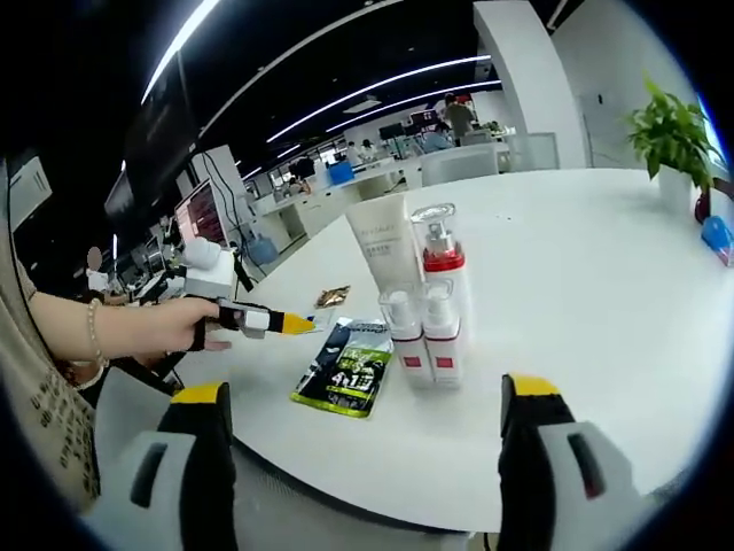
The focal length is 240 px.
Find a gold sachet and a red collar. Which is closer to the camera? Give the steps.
Gold sachet: pixel (332, 297), depth ≈ 47.0 cm
Red collar: pixel (438, 262), depth ≈ 19.6 cm
Depths: 19.6 < 47.0
Closer to the camera: red collar
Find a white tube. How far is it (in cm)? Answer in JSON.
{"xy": [383, 239], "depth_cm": 21.2}
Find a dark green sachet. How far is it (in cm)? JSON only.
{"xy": [343, 374], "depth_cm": 27.9}
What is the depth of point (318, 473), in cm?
17.2
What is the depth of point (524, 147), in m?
1.311
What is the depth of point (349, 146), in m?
4.939
